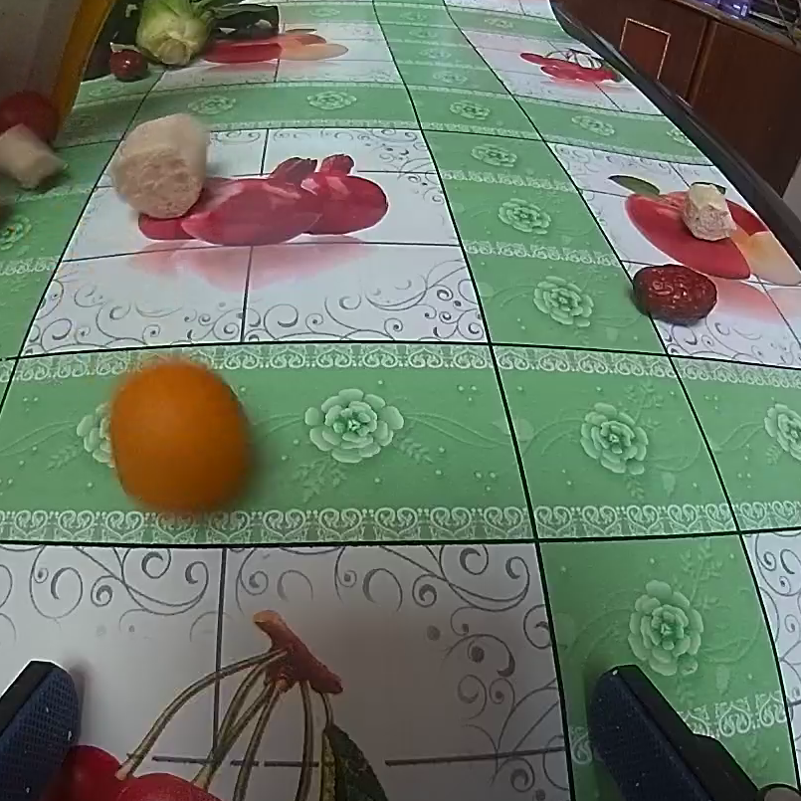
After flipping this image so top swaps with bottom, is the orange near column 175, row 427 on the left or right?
Left.
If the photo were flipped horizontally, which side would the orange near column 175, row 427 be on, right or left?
Right.
